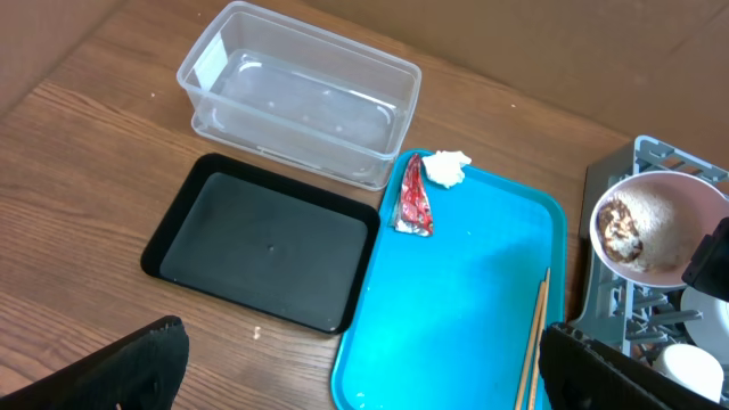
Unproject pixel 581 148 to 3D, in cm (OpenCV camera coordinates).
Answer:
(41.5, -11.1, 70.8)

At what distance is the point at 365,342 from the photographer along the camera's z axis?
0.488 metres

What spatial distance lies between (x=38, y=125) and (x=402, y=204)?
1.774 feet

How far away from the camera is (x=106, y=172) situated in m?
0.519

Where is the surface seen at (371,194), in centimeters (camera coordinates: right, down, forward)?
(1.0, -1.9, 58.3)

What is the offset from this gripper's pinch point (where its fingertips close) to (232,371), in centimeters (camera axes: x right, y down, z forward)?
(-16.0, 16.8, 35.2)

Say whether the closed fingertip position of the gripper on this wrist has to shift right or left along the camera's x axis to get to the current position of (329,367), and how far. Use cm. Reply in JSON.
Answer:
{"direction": "left", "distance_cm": 4.5}

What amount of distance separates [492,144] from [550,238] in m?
0.193

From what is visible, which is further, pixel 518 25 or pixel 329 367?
pixel 518 25

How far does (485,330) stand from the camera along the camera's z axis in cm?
52.5

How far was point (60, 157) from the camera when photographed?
51.6cm

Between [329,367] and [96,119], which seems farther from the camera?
[96,119]

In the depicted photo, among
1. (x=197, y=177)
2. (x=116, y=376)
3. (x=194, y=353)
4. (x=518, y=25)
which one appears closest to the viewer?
(x=116, y=376)

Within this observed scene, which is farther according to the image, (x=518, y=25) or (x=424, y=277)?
(x=518, y=25)

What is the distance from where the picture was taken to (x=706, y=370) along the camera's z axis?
0.435 meters

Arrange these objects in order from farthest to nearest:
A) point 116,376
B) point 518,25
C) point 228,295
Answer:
point 518,25
point 228,295
point 116,376

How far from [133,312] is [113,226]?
123 millimetres

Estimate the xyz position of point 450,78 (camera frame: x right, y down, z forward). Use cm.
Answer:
(16.5, -25.0, 72.0)

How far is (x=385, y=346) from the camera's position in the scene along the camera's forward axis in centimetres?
49.1

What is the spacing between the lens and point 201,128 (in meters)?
0.565

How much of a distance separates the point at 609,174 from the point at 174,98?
28.69 inches

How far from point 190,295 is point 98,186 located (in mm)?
208

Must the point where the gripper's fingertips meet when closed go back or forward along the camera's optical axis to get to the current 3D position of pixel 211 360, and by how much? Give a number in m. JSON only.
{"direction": "forward", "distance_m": 0.353}

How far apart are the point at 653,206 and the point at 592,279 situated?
0.168 m

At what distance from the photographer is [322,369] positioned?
0.466m

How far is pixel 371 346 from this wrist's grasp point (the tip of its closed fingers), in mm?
421

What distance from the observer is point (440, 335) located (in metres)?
0.511
